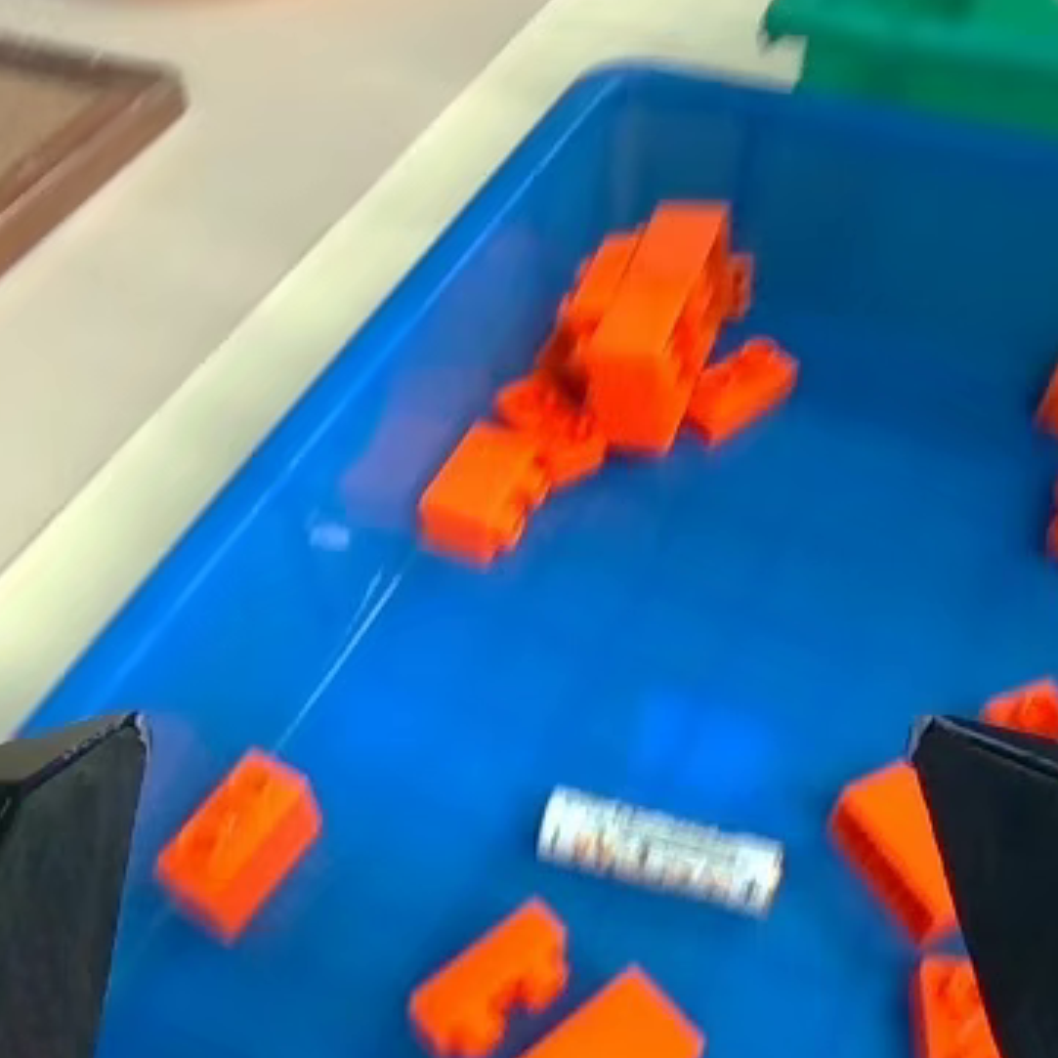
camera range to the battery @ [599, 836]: 220 millimeters.
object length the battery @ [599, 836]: 44 millimeters.
